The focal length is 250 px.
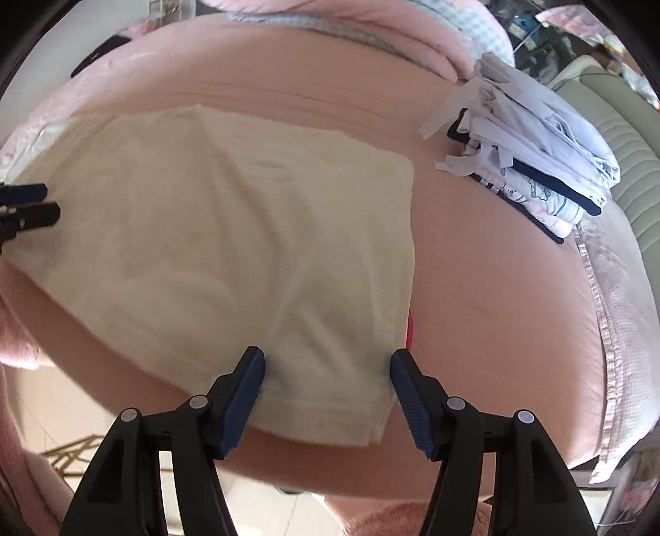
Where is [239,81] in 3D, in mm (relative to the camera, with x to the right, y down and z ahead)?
(-127, -291, 256)

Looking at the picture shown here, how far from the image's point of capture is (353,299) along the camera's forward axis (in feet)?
0.451

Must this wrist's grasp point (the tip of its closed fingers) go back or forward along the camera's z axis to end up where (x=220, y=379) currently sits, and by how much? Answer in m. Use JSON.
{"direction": "back", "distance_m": 0.046}

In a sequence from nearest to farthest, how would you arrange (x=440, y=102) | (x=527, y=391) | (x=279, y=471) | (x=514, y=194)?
(x=279, y=471) → (x=527, y=391) → (x=514, y=194) → (x=440, y=102)

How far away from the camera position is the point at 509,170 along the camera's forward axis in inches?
8.65

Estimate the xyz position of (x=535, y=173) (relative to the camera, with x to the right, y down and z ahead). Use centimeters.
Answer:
(23.6, -12.9, 19.8)

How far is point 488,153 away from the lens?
213 mm

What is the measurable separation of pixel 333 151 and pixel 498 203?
0.699ft

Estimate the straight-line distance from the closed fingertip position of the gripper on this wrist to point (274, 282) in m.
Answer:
0.051

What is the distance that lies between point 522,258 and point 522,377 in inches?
5.16

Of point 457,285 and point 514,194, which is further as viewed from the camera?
point 514,194

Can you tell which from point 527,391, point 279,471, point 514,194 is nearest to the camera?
point 279,471

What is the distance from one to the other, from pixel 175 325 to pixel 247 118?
197 mm

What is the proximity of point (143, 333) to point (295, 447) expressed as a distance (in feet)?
0.366

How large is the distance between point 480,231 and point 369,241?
0.468ft

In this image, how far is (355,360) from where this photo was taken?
0.420 ft

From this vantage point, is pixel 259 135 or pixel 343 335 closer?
pixel 343 335

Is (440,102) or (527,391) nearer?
(527,391)

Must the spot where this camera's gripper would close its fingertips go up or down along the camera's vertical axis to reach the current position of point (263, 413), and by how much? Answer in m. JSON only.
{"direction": "down", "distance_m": 0.030}

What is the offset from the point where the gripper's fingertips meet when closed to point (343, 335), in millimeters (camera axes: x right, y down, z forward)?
(6, -10, 2)

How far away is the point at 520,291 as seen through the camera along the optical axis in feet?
0.659

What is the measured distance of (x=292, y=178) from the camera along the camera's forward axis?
0.165 metres

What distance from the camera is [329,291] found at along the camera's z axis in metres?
0.138

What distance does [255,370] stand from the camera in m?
0.100

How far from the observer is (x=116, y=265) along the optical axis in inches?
5.14

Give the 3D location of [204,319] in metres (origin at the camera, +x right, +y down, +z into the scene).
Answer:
(-0.070, 0.019, 0.131)

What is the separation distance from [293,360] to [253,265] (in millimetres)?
60
